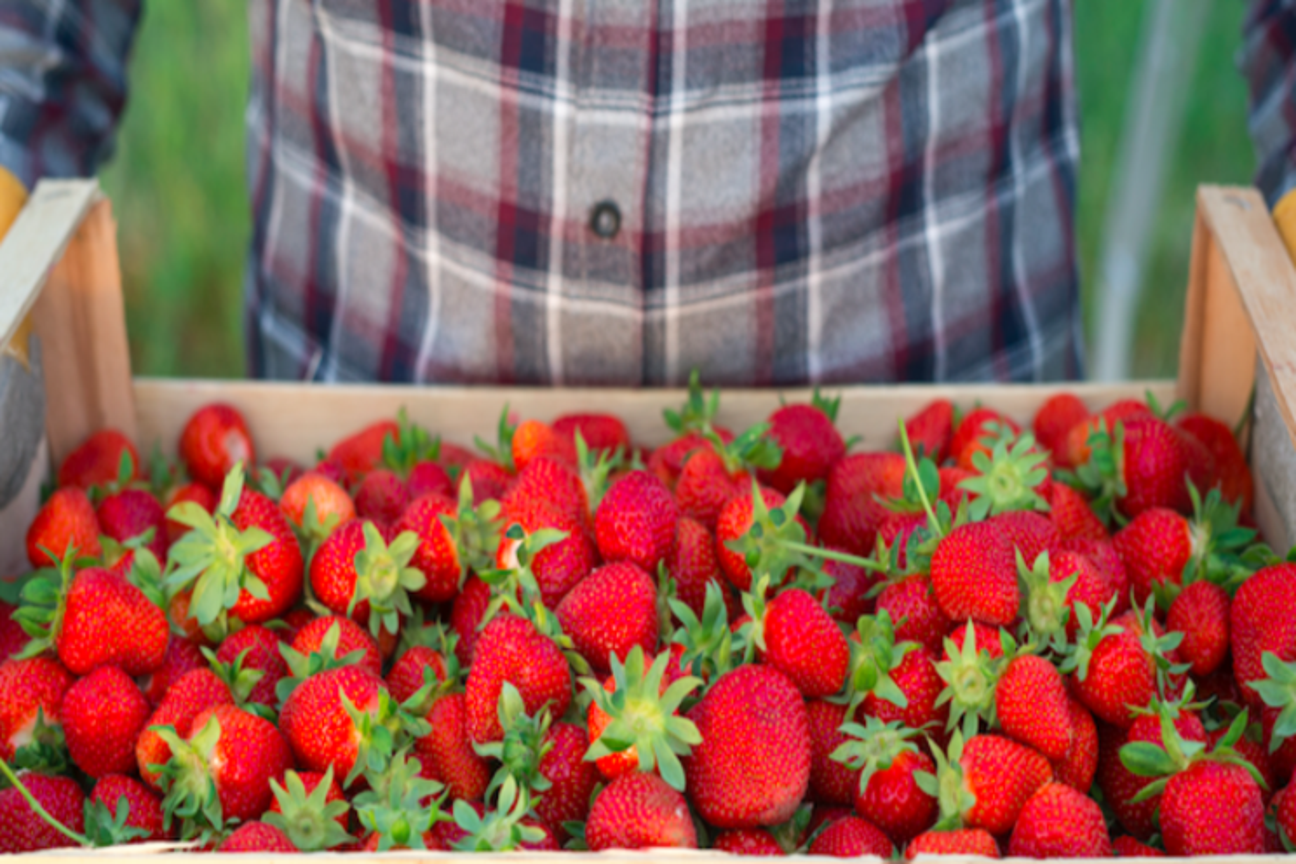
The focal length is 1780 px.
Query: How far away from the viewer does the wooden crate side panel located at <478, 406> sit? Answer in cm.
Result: about 66.7 cm
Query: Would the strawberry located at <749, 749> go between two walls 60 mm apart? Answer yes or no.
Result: yes
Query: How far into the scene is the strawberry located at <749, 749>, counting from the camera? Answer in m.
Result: about 0.486 m
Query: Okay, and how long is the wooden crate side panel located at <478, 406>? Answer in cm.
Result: about 38.6 cm
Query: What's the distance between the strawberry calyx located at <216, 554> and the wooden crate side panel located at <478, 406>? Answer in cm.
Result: about 14.9 cm
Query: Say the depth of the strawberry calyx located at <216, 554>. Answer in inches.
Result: about 21.4 in
